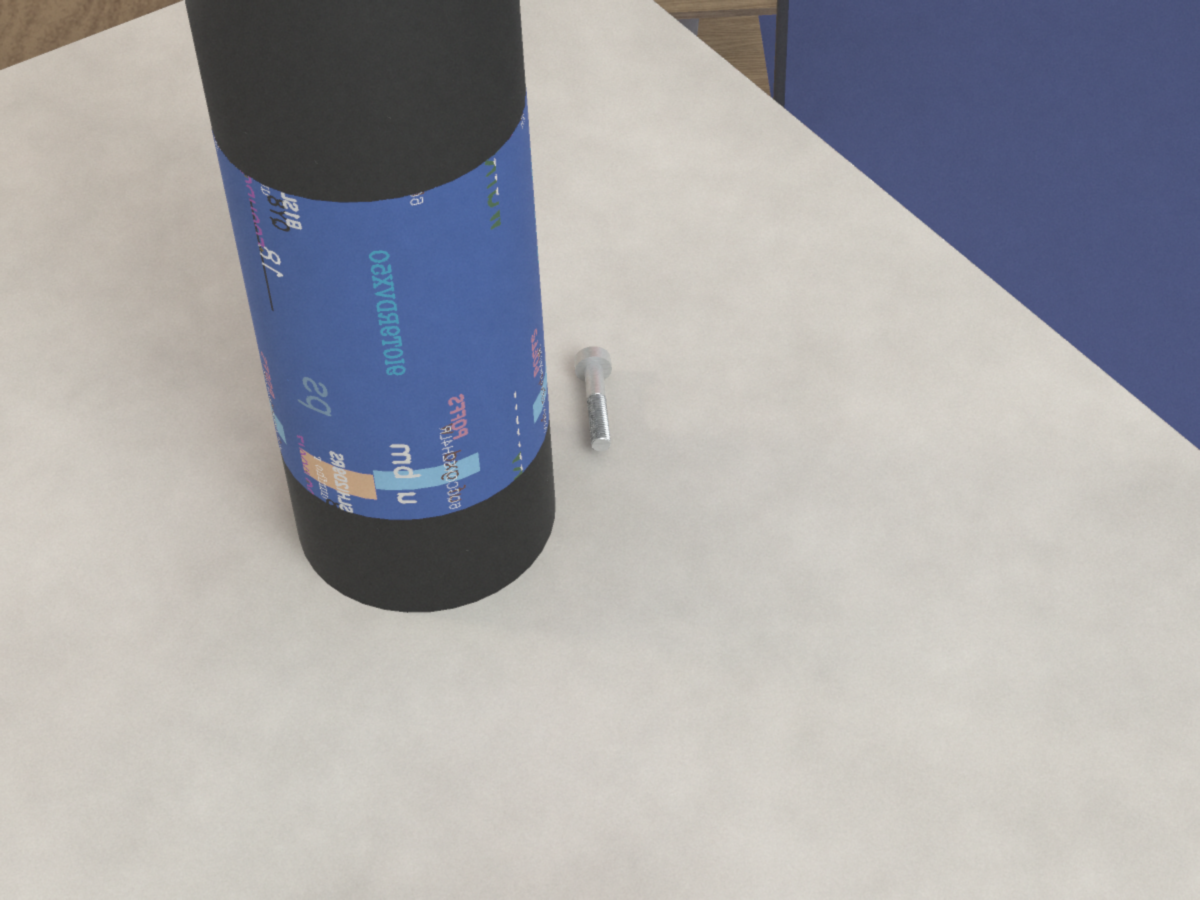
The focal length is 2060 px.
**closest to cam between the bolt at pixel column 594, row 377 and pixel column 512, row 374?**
pixel column 512, row 374

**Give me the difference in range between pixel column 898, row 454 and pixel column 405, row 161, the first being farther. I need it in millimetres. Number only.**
151

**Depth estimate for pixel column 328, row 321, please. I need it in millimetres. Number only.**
500

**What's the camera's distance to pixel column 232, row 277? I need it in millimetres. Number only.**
679

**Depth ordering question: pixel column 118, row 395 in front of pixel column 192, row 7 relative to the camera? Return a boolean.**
false

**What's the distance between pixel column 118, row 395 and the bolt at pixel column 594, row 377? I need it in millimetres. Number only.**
149

